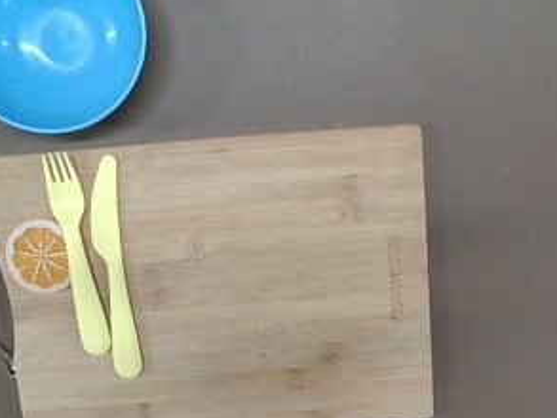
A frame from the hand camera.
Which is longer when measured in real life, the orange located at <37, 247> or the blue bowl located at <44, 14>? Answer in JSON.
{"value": "blue bowl"}
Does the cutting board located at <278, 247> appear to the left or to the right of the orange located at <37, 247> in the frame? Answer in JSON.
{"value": "right"}
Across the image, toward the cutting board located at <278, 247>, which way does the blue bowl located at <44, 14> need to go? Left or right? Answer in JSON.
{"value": "right"}
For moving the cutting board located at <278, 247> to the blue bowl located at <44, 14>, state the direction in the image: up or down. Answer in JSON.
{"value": "up"}
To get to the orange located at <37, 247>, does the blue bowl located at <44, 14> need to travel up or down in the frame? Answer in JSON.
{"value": "down"}
